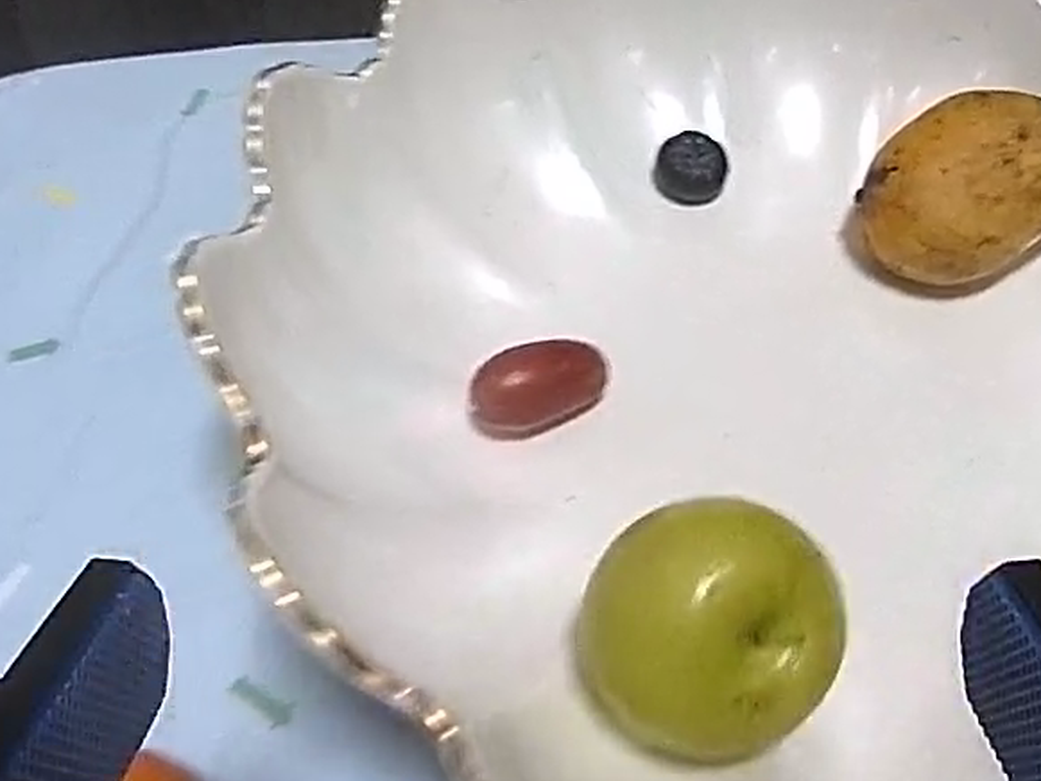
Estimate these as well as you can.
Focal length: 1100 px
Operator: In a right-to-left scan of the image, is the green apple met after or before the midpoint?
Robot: Before.
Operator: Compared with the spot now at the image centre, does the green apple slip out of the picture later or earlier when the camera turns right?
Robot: Later.
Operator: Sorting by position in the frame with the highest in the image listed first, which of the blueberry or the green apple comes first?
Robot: The blueberry.
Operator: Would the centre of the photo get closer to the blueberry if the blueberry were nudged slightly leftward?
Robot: Yes.
